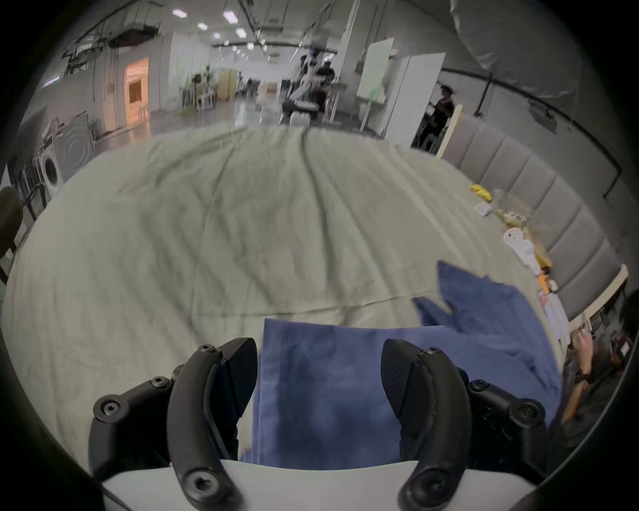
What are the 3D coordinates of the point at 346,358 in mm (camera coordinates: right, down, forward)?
(23, 86, 145)

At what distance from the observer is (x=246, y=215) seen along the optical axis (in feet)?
0.731

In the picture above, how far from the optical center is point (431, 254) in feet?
0.828

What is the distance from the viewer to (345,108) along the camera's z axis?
13.103 feet

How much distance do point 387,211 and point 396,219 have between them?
0.78 inches

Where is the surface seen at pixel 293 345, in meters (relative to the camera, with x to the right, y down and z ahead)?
(-0.021, 0.072, 0.141)

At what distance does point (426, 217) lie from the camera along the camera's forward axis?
0.322m

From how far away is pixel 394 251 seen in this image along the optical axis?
236 millimetres

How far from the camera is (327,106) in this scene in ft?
11.204

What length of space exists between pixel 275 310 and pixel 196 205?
0.187 metres

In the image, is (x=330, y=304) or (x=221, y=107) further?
(x=221, y=107)

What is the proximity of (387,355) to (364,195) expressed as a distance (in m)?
0.278

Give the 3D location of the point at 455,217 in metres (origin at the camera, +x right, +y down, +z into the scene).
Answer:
(0.319, -0.092, 0.367)

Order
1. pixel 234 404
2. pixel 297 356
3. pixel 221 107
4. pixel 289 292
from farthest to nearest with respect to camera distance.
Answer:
pixel 221 107 > pixel 289 292 > pixel 297 356 > pixel 234 404

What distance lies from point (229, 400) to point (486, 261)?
0.437 metres

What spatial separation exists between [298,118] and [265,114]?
1299 millimetres

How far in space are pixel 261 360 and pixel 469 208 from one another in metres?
0.634

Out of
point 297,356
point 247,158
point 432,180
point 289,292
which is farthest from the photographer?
point 432,180

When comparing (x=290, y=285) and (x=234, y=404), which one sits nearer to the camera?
(x=234, y=404)

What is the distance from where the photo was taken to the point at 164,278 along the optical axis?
14.3 centimetres

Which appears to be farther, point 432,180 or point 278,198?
point 432,180

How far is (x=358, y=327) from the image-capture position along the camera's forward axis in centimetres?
15.7

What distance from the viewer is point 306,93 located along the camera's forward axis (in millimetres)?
2748
